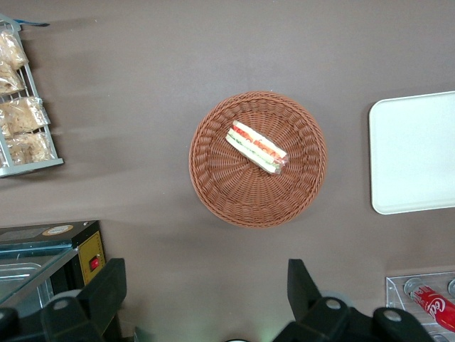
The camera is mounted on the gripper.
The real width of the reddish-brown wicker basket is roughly 11.4 inches.
